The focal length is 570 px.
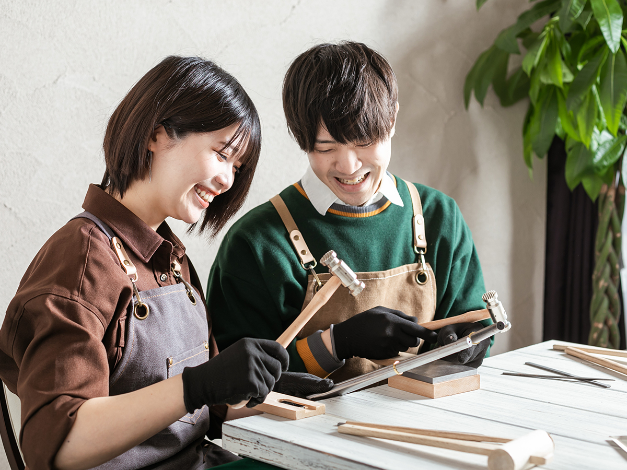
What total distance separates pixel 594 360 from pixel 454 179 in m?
1.36

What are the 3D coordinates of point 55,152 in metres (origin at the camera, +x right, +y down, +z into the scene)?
(-0.69, -0.22, 1.51)

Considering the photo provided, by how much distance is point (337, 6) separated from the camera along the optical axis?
6.66 ft

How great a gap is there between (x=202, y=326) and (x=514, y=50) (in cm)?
163

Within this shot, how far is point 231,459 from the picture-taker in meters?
1.09

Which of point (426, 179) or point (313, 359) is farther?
point (426, 179)

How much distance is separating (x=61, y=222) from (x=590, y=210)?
2106mm

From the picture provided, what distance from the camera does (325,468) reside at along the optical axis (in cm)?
71

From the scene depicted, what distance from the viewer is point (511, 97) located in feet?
7.92

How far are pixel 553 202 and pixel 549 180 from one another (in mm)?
109

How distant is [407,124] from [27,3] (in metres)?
1.38

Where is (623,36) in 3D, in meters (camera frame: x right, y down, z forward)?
(1.09, -0.70, 2.00)

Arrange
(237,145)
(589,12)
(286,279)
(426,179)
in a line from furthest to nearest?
1. (426,179)
2. (589,12)
3. (286,279)
4. (237,145)

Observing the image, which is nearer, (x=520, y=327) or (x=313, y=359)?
(x=313, y=359)

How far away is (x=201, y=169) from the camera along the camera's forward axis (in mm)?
1008

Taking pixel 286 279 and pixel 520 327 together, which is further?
pixel 520 327

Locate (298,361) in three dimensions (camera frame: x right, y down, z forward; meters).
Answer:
(-0.03, 0.26, 1.18)

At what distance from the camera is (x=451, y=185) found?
240 centimetres

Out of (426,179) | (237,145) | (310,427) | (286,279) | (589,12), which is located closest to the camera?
(310,427)

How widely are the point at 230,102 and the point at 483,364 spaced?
72 centimetres

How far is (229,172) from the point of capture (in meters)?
1.07

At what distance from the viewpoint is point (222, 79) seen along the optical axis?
1045 mm

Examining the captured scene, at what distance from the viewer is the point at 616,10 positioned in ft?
6.03
